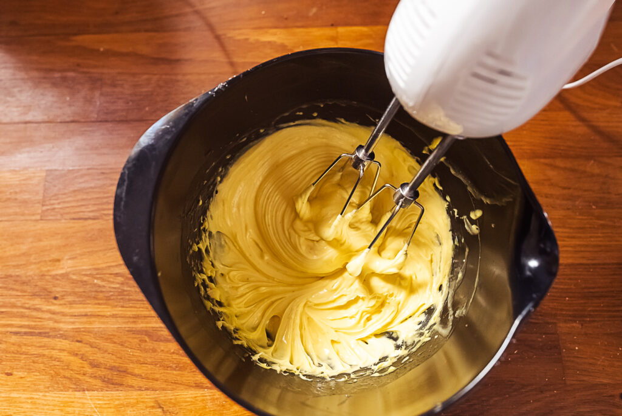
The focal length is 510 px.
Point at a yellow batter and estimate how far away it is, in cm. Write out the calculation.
Location: (314, 253)
Edge pixels: (236, 161), (410, 350)
Size in pixels = sqrt((410 - 236)^2 + (350 - 161)^2) = 257 px
True size: about 18.2 cm
Distance = focal length * true size / size in pixels = 510 * 18.2 / 257 = 36.1 cm
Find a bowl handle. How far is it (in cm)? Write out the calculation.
Location: (533, 257)
Edge pixels: (528, 186), (529, 312)
Size in pixels = sqrt((529 - 528)^2 + (312 - 186)^2) = 126 px
True size: about 6.7 cm
Distance = focal length * true size / size in pixels = 510 * 6.7 / 126 = 27.1 cm
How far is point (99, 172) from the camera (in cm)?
39.0
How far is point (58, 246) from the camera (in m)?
0.378
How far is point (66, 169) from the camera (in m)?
0.392
